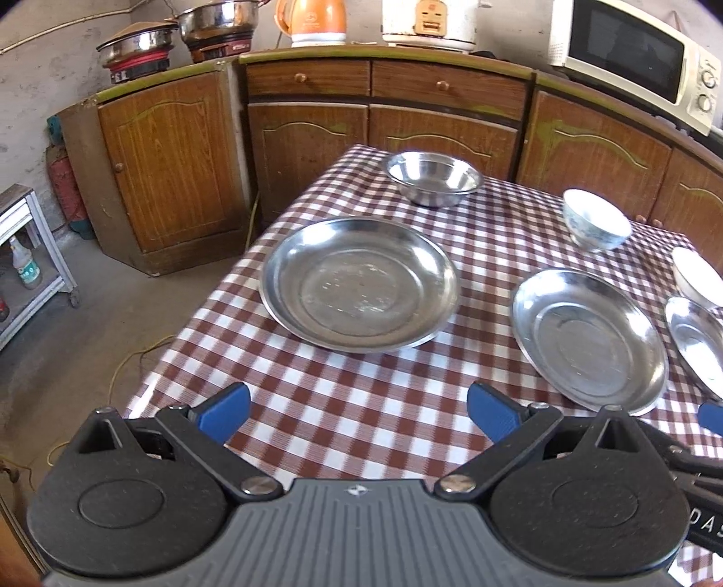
(1) What's the distance between the point at (370,167) and the point at (171,251) (centimetres)?
Solution: 78.4 cm
(2) which one closer to camera, the point at (225,337) or the point at (270,170)?
Solution: the point at (225,337)
(3) Say the depth of the point at (254,456). Use centimetres.
Solution: 23.4 cm
(4) Roughly how much farther back than the point at (208,129) is the point at (249,233) (centimetres)?
Solution: 28.3 cm
(5) What is the distance between the camera and the point at (171,251) (centimetres)?
Solution: 101.2 cm
(6) how far is the point at (254,456) from the point at (270,170) in real life
Use centimetres.
Solution: 91.1 cm
(7) If you measured straight from the point at (208,129) to the point at (225,337) with a ruler, what would you get (centimetres)?
Solution: 79.9 cm
(8) depth from camera for the point at (370,167)
Use centimetres.
Solution: 60.6 cm
